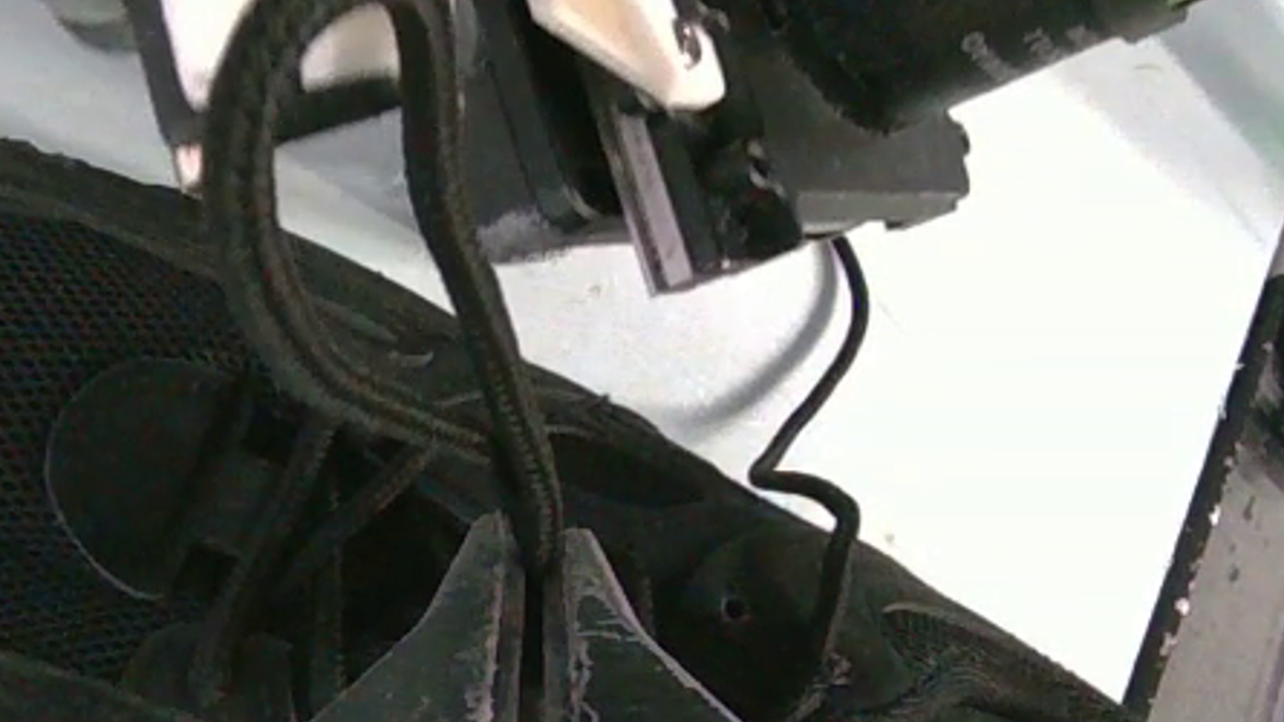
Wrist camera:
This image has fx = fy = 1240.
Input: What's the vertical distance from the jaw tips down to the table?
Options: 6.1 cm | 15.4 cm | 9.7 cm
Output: 9.7 cm
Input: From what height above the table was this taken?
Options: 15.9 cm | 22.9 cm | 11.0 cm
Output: 22.9 cm
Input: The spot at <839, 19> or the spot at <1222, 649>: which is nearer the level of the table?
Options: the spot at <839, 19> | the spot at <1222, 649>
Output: the spot at <1222, 649>
